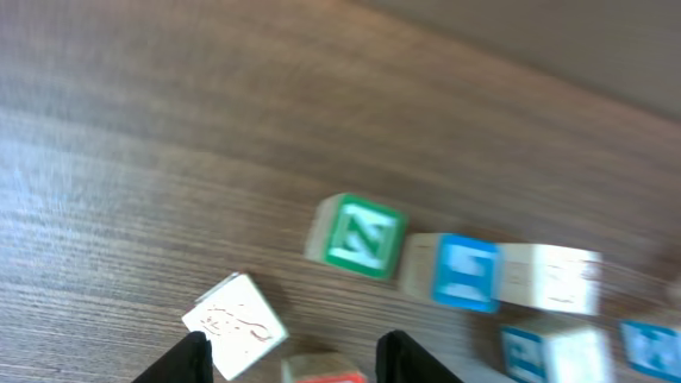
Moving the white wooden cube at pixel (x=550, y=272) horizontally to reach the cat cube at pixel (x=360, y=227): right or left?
left
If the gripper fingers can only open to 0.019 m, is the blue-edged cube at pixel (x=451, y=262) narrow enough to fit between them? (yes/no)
No
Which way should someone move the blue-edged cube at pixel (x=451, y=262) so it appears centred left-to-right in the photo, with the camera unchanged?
left
